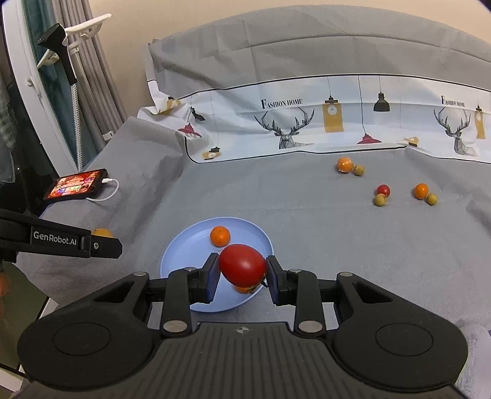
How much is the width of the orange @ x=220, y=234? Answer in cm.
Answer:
3.7 centimetres
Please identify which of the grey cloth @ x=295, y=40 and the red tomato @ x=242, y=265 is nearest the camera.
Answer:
the red tomato
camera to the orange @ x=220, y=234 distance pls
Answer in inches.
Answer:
16.2 inches
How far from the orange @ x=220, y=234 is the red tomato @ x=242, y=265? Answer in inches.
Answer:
11.3 inches
